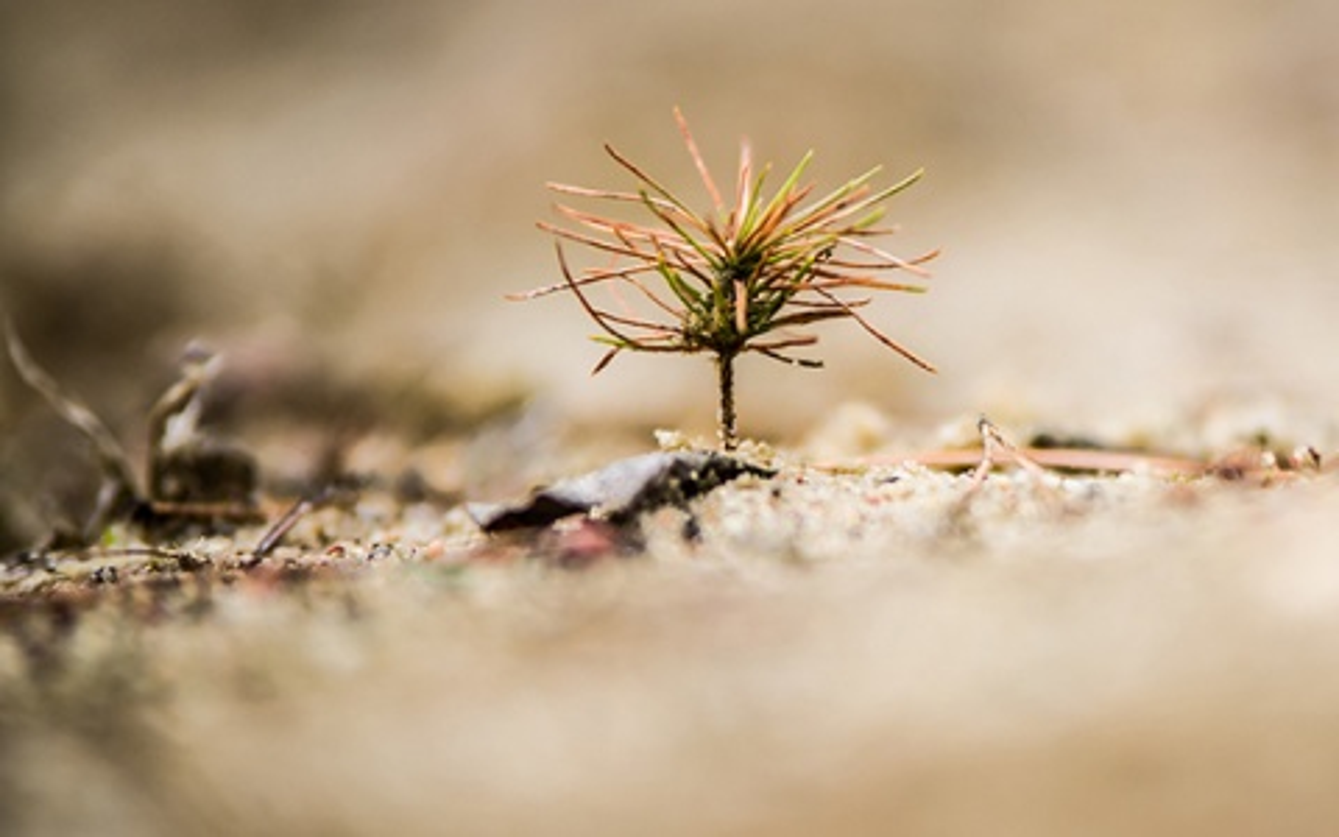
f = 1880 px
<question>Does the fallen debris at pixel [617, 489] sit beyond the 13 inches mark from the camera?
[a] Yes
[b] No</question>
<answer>[b]</answer>
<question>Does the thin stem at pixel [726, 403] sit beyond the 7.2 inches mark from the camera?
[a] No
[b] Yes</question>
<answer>[b]</answer>
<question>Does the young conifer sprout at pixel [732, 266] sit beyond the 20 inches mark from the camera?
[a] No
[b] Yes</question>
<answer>[a]</answer>
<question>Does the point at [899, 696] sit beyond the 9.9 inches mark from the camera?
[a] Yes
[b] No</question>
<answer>[b]</answer>
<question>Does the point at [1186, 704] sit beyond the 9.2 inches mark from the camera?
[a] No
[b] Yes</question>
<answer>[a]</answer>
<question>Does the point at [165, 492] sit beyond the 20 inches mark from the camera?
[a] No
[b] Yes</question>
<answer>[a]</answer>
